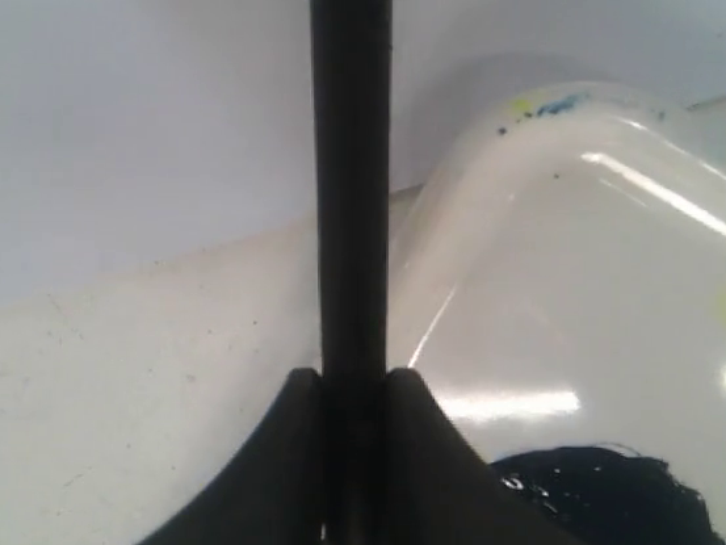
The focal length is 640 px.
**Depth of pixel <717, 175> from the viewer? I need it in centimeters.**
13 centimeters or so.

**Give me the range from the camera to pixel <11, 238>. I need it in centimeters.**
It's about 15 centimeters away.

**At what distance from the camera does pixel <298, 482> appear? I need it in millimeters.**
Somewhere near 82 millimeters.

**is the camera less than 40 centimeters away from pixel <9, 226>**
yes

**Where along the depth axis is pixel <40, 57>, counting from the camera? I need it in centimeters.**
Its depth is about 14 centimeters.

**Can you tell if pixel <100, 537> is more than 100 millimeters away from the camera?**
yes

